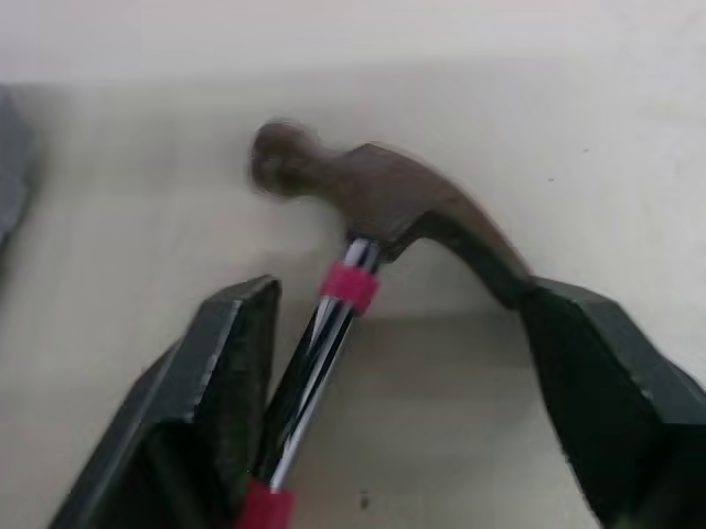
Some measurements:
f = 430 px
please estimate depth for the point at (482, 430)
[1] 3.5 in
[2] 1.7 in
1
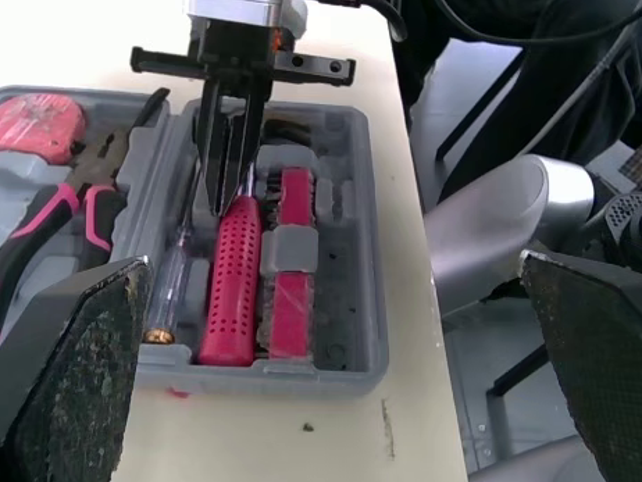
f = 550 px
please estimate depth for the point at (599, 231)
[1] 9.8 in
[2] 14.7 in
2
